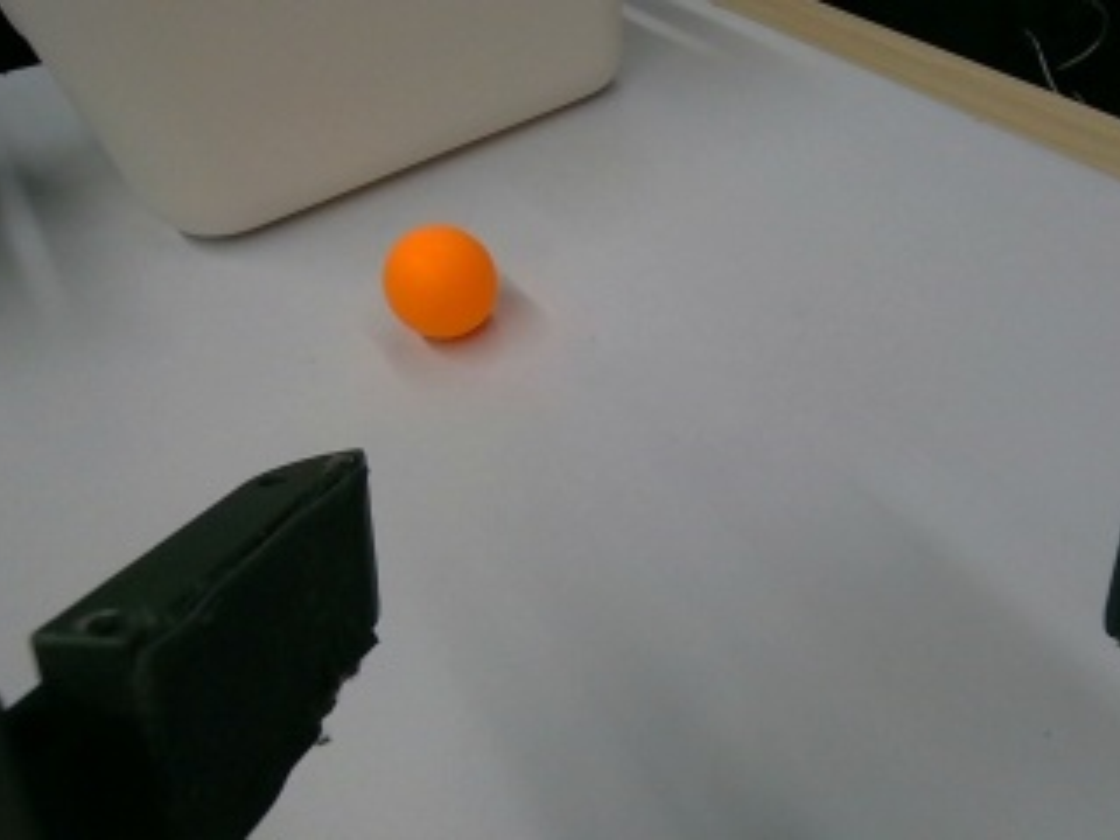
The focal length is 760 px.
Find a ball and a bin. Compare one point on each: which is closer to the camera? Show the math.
Ball: at (439, 281), depth: about 26.2 cm
Bin: at (327, 89), depth: about 31.1 cm
Depths: 26.2 < 31.1
Closer: ball
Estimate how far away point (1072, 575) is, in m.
0.21
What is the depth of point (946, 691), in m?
0.19
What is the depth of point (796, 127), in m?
0.38
